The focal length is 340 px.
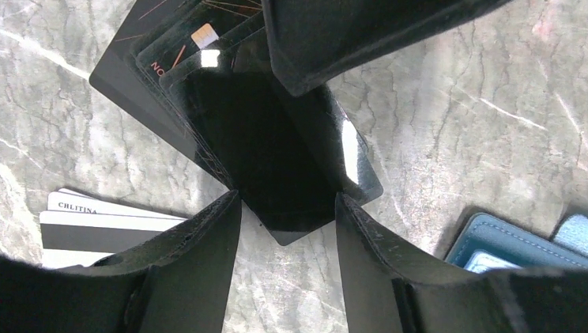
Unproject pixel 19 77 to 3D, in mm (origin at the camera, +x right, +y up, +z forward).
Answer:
(-120, 39, 149)

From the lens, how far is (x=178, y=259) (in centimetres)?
7.7

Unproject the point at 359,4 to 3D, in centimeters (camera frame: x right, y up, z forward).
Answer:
(1.4, 3.4, 7.1)

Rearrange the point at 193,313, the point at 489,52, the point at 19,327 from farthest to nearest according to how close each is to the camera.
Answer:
the point at 489,52 → the point at 193,313 → the point at 19,327

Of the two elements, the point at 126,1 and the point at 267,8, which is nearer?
the point at 267,8

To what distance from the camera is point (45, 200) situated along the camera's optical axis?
0.531 feet

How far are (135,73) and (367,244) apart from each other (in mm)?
118

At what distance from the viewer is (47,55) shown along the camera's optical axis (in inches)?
5.77

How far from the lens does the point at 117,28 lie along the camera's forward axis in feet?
0.467

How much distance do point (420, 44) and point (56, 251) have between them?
0.622ft

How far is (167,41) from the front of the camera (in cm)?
13.9

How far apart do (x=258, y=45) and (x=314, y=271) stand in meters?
0.105

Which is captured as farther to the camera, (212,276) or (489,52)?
(489,52)

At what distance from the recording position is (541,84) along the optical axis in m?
0.138

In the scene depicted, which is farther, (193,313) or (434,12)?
(193,313)

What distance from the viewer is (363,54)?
0.255ft

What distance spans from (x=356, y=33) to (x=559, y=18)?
11.2 cm

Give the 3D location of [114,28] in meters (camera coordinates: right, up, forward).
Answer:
(-0.075, 0.058, 0.142)

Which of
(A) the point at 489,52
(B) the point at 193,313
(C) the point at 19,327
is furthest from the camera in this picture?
(A) the point at 489,52

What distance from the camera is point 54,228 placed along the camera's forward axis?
161mm

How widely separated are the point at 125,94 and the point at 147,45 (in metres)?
0.023

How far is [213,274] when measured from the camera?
104 millimetres
